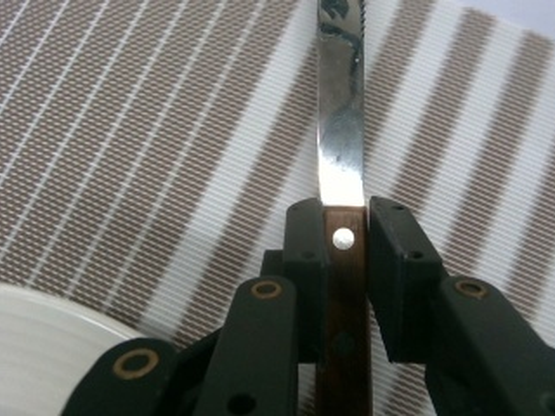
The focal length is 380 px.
Query: Length of the straight line joining the steak knife at (344, 155) and the spot at (28, 189)?
Result: 4.1 inches
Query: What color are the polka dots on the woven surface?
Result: No polka dots; it has stripes.
Query: How far does the placemat at (117, 129) sit from the spot at (548, 271)?
Result: 5.9 inches
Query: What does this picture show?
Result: Black gripper fingers are positioned around the wooden handle of a knife on a brown and white striped woven mat, with part of a white dish at the lower left.
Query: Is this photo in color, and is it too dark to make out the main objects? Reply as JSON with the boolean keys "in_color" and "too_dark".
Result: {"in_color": true, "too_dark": false}
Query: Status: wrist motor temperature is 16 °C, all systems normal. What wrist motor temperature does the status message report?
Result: The reported wrist motor temperature is 16 °C.
